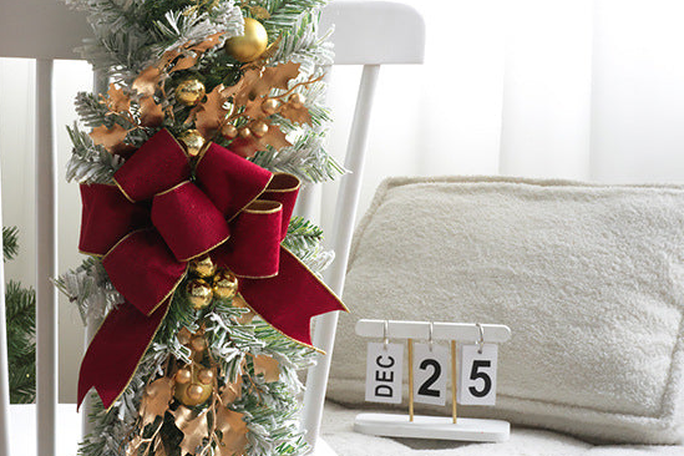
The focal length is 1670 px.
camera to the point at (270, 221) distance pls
About 4.2 ft.
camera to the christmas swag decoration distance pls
About 4.1 ft.
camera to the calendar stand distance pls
About 6.4 ft.
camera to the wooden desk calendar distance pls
About 6.3 ft.
